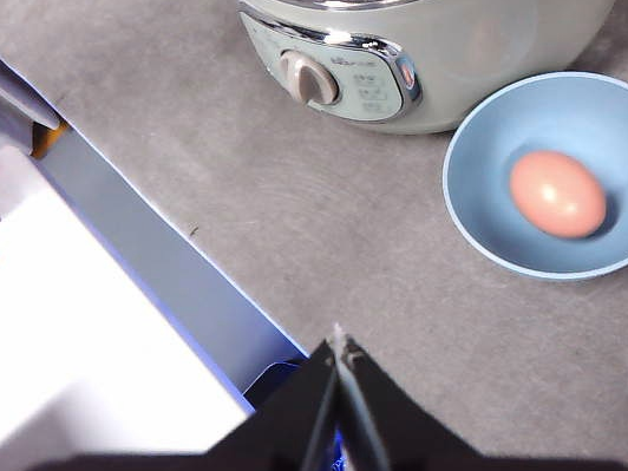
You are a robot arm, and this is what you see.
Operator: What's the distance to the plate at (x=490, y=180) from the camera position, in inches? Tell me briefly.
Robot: From where the picture was taken, the plate at (x=490, y=180) is about 12.9 inches away.
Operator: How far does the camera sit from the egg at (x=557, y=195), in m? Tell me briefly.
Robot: The egg at (x=557, y=195) is at a depth of 0.292 metres.
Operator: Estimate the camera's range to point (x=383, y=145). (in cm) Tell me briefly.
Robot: Point (x=383, y=145) lies at roughly 38.6 centimetres from the camera.
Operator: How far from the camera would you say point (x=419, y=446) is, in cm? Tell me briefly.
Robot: From the viewpoint of this photo, point (x=419, y=446) is 8.0 centimetres away.
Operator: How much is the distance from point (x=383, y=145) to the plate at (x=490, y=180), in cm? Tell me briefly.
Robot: The actual distance between point (x=383, y=145) and the plate at (x=490, y=180) is close to 8.8 centimetres.
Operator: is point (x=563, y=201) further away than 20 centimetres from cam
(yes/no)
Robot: yes
